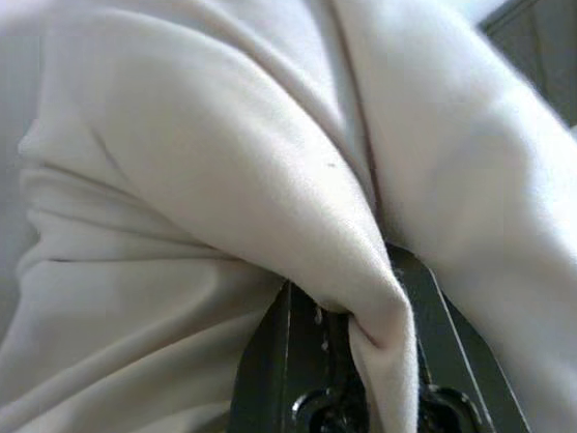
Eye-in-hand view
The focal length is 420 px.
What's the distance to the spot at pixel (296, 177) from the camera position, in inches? It's 3 in away.
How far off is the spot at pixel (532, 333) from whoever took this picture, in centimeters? About 7 cm.
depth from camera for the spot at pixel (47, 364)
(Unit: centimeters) It's about 10 cm away.
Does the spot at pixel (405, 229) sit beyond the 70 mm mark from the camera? yes
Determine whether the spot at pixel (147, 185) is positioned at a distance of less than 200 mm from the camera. yes
